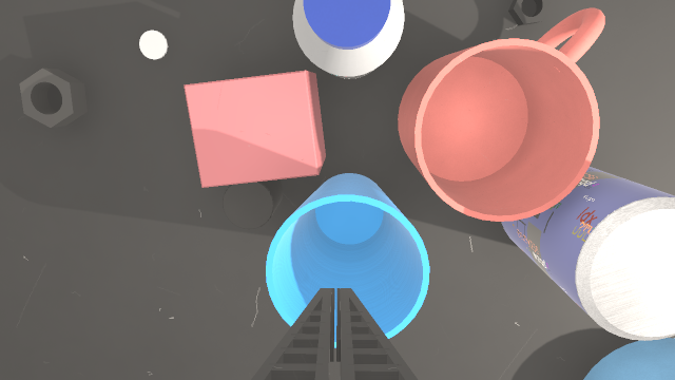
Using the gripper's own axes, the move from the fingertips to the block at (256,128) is 4 centimeters to the left, 5 centimeters up and 10 centimeters forward.
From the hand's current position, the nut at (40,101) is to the left.
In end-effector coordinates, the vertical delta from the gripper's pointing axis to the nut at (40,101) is 6 centimeters up.
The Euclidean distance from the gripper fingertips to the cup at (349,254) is 15 centimeters.
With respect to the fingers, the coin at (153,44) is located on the left.
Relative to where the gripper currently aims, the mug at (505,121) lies 11 centimeters to the right and 5 centimeters up.
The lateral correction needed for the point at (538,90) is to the right.
